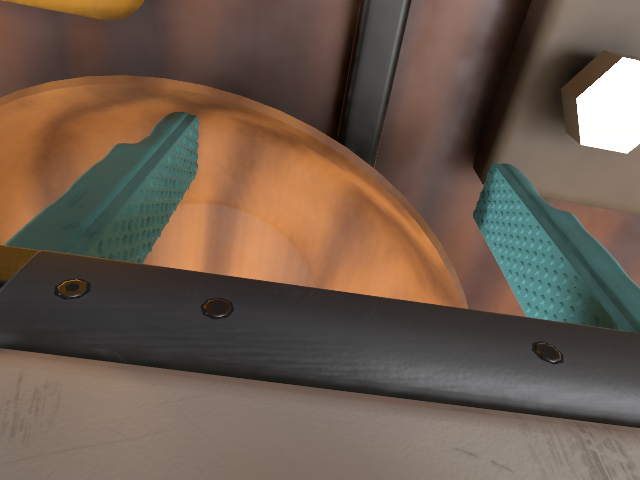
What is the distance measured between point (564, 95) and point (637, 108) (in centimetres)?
2.4

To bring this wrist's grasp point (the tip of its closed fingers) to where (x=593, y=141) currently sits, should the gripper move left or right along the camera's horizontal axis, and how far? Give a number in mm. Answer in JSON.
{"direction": "right", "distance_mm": 92}

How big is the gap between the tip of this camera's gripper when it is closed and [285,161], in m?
0.037

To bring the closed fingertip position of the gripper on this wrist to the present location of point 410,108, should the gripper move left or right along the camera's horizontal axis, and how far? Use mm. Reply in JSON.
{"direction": "right", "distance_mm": 33}

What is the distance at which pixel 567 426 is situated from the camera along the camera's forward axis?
0.060m

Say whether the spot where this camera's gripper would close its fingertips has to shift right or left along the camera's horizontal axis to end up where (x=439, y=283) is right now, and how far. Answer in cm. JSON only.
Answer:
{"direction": "right", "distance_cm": 4.0}

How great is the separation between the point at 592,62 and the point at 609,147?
0.103 feet

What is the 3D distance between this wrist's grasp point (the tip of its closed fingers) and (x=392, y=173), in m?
0.061

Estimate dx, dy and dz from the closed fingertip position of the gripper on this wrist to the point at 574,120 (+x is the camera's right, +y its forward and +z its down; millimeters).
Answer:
(85, -8, -16)

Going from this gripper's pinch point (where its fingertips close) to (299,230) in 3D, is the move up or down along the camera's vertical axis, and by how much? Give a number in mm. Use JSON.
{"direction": "down", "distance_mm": 23}

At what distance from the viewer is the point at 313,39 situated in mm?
207

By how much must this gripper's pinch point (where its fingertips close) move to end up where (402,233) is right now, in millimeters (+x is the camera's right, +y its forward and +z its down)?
(26, 16, 25)

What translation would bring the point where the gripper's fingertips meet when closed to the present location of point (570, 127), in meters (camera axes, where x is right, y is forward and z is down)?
(0.087, -0.002, -0.015)

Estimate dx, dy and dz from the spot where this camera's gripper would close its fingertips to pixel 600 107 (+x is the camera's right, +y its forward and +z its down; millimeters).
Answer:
(91, -15, -19)

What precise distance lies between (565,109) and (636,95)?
0.075ft

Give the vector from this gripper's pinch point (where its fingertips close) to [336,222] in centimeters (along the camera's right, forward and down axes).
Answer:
(-0.1, 4.4, 1.9)

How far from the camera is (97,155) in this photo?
0.713ft

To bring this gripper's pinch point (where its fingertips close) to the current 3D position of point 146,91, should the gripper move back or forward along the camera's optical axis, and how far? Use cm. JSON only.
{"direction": "back", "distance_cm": 2.8}

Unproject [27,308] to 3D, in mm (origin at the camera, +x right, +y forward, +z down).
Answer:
(-39, 64, 9)

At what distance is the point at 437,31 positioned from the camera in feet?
0.667
